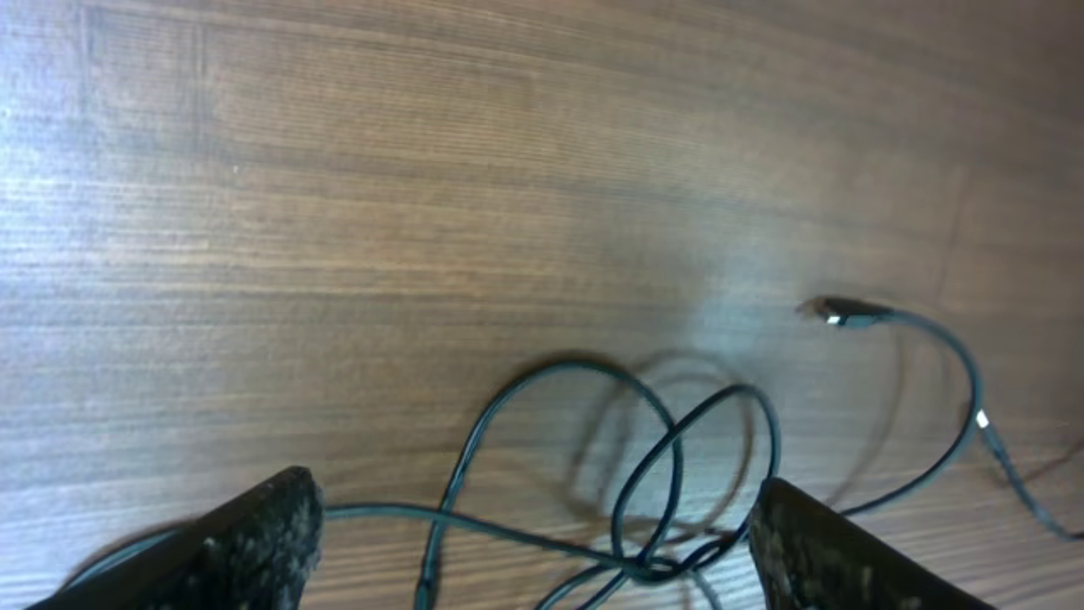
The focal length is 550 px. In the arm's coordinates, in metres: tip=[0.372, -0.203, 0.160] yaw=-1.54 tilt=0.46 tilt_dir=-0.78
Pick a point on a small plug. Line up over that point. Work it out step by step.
Small plug: at (844, 312)
Going straight down, the gripper lands at: (415, 326)
Error right in the picture ≈ 0.257 m
Error up in the picture ≈ -0.003 m
Picture right, in the arm's axes = (cos(yaw), sin(yaw)) = (cos(-1.54), sin(-1.54)) = (0.031, -1.000)
Picture up, in the arm's axes = (-sin(yaw), cos(yaw)) = (1.000, 0.031)
Move = error right · picture right + error up · picture up = 0.257 · (0.031, -1.000) + (-0.003) · (1.000, 0.031) = (0.005, -0.257) m
Target = tip + move = (0.372, -0.203) + (0.005, -0.257) = (0.377, -0.460) m
Distance to move = √(0.005² + (-0.257)²) = 0.257 m
Lined up already (within 0.02 m)? 0.257 ≥ 0.02, so no
